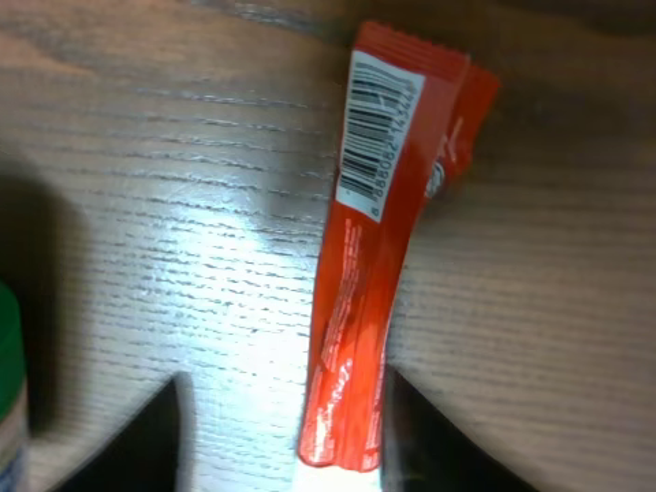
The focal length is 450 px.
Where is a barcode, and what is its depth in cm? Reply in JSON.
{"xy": [383, 94], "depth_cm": 9.2}
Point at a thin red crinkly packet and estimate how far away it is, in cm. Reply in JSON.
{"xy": [410, 75], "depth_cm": 9.0}
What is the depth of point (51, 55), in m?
0.11
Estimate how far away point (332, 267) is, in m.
0.11
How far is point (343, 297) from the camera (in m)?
0.11
